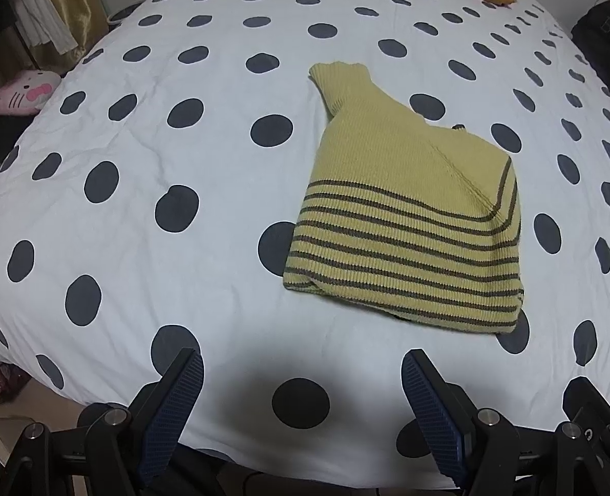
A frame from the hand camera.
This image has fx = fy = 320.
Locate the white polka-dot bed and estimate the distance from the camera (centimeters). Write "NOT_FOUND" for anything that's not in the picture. (145, 210), 35.5 cm
